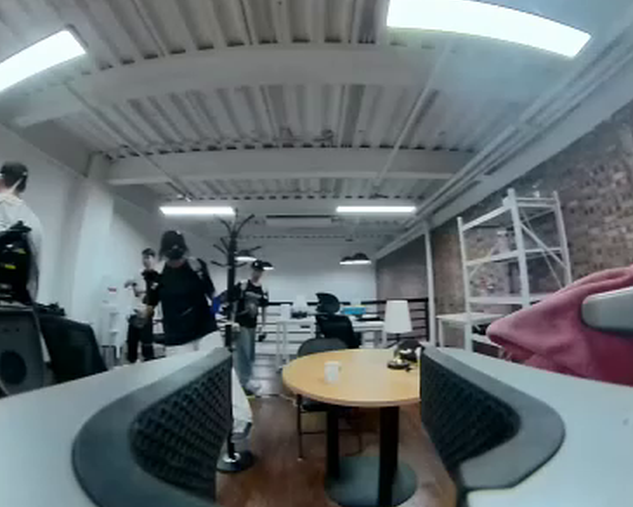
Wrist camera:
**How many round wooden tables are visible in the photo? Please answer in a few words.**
One round table

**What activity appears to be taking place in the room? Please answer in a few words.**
People standing around an office

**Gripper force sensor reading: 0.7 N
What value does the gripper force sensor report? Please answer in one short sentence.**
The gripper force sensor reports 0.7 N.

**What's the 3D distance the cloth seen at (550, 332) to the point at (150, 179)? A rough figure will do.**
3.6m

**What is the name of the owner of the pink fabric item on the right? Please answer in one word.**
Unknown

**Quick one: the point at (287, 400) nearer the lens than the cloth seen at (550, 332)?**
No

